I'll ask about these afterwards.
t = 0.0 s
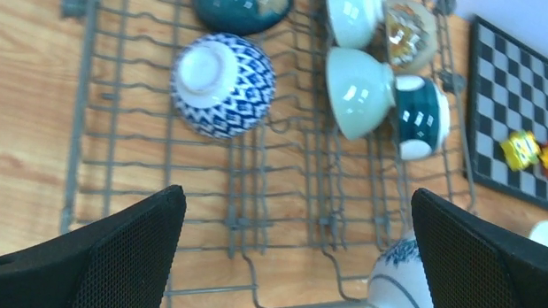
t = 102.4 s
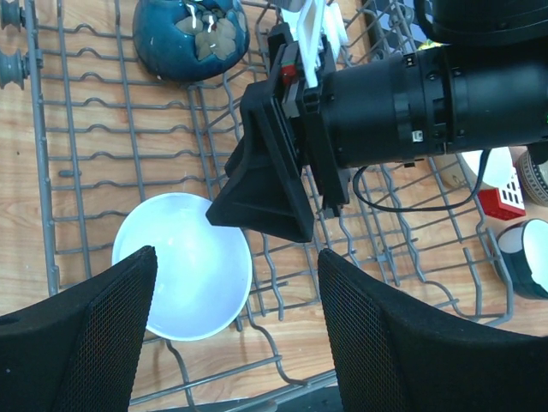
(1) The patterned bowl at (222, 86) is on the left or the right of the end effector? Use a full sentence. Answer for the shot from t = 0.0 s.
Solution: The lateral correction needed for the patterned bowl at (222, 86) is to the left.
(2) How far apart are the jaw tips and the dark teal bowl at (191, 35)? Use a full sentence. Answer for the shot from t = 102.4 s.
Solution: From the end effector fingertips to the dark teal bowl at (191, 35) it is 26 cm.
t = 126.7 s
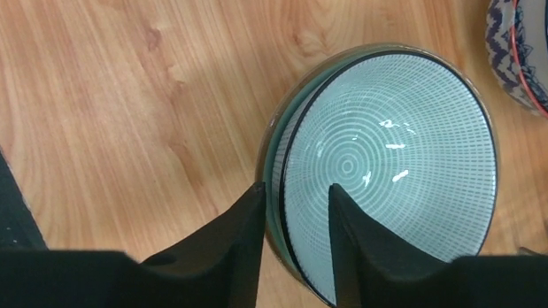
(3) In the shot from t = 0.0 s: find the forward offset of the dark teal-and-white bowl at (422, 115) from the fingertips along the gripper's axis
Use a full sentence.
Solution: Measured along the approach axis, the fingertips are short of the dark teal-and-white bowl at (422, 115) by 24 cm.
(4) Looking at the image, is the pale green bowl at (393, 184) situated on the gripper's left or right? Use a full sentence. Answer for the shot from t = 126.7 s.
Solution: With the gripper as reference, the pale green bowl at (393, 184) sits to the right.
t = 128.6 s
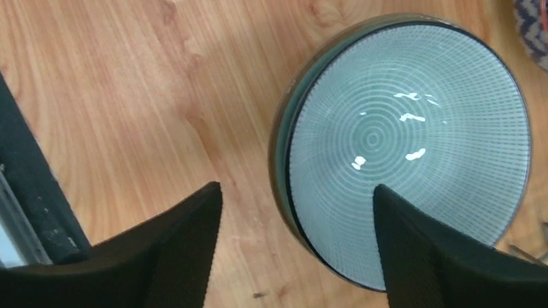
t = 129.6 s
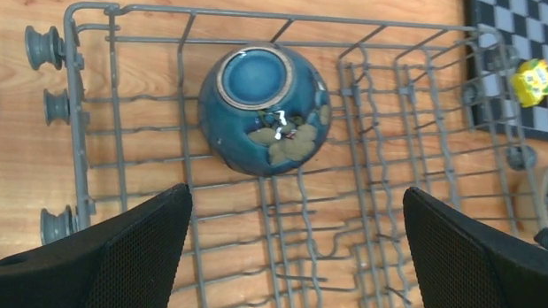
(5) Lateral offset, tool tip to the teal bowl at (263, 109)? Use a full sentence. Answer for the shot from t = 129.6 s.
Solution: To be in line with the teal bowl at (263, 109), the fingertips should slide 3 cm to the left.
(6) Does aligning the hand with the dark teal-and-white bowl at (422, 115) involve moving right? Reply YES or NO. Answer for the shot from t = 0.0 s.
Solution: YES
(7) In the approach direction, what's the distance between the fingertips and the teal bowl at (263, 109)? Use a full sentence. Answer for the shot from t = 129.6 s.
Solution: The remaining forward travel before the fingers are even with the teal bowl at (263, 109) is 12 cm.
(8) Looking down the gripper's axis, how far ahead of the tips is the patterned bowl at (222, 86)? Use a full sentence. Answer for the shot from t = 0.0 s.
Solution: The gripper's remaining advance to be level with the patterned bowl at (222, 86) is 20 cm.
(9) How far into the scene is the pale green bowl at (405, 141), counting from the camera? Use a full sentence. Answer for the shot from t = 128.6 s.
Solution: The pale green bowl at (405, 141) is at a depth of 19 cm.
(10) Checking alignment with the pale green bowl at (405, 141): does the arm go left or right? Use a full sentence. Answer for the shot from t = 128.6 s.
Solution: Measured against the claw, the pale green bowl at (405, 141) lies right.
